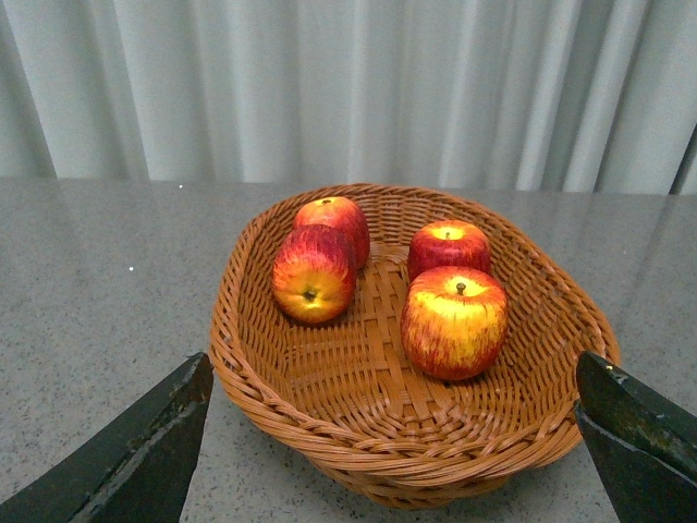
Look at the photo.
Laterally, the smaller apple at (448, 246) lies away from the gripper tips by 0.067m right.
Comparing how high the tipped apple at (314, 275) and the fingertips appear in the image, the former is higher.
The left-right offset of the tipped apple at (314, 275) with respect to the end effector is 0.033m left.
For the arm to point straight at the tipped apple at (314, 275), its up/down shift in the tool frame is 0.091m down.
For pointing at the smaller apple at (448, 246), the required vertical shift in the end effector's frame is down.
